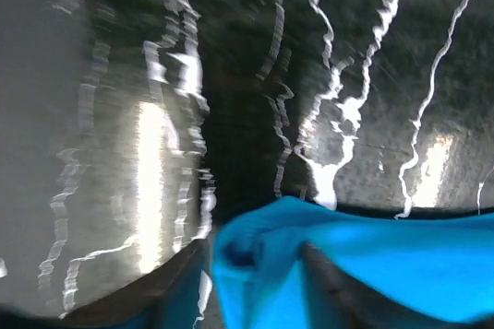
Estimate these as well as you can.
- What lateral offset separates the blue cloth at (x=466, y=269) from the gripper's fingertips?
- 9.3 cm to the right
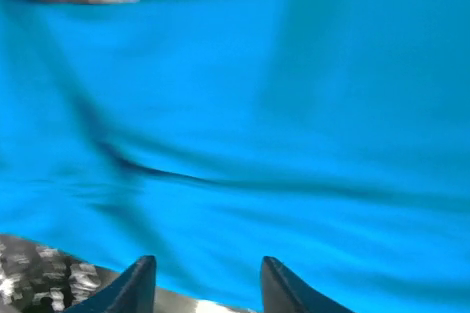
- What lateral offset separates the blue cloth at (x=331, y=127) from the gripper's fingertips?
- 6.7 cm to the right
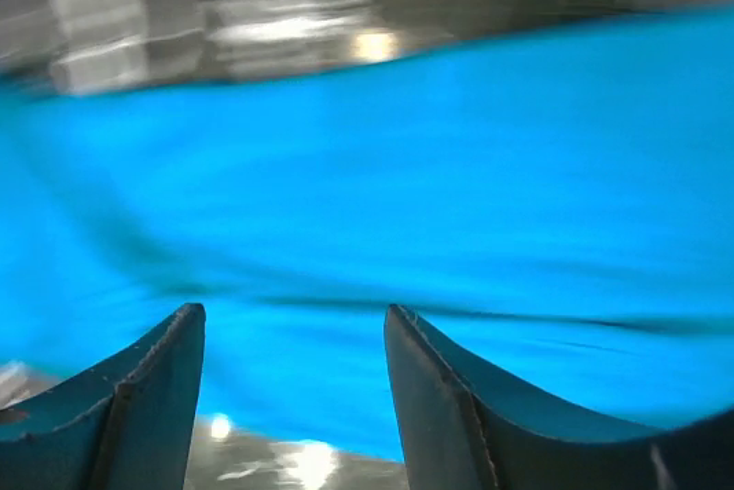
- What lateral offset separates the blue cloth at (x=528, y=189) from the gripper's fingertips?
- 8.7 cm to the right
